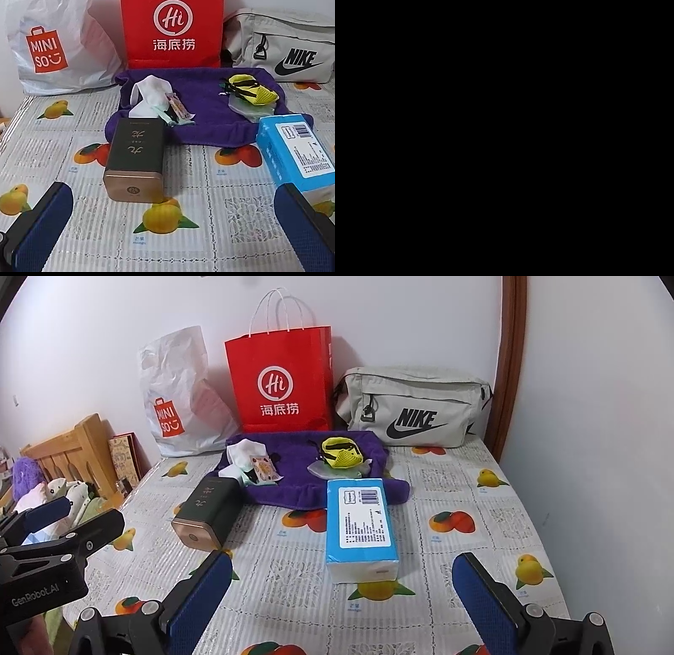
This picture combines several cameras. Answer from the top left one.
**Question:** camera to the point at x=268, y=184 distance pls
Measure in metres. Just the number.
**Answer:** 0.381

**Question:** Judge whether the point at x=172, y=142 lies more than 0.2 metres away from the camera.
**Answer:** Yes.

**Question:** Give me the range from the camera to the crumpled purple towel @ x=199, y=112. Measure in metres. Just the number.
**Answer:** 0.505

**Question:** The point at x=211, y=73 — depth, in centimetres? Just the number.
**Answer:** 57.6

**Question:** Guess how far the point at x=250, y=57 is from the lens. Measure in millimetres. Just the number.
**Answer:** 571

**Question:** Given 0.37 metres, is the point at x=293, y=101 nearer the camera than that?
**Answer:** No.

